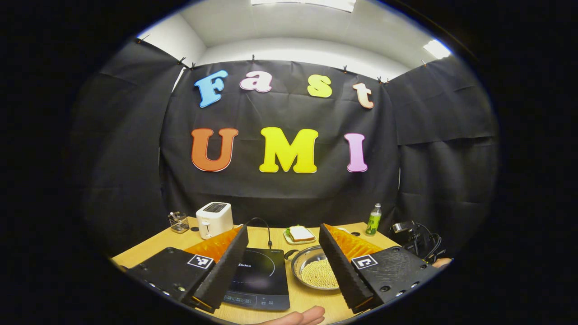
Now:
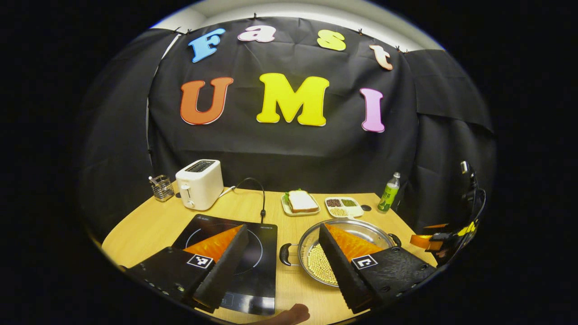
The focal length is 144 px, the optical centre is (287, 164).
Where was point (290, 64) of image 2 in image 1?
[285, 117]
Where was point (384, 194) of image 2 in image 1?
[369, 221]
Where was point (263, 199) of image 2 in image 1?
[268, 233]
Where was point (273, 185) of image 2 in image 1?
[275, 224]
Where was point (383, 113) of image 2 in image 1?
[365, 153]
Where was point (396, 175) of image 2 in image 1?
[377, 205]
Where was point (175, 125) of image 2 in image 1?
[187, 169]
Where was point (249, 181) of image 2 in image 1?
[255, 220]
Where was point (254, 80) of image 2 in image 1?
[255, 132]
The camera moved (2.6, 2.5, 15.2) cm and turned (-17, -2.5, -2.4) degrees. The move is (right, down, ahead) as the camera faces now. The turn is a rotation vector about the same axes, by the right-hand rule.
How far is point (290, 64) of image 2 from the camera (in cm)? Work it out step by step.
Match in image 1: (285, 117)
Lens distortion: too large to triangulate
Depth ≈ 57.7 cm
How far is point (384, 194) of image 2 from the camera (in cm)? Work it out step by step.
Match in image 1: (369, 221)
Lens distortion: too large to triangulate
Depth ≈ 49.8 cm
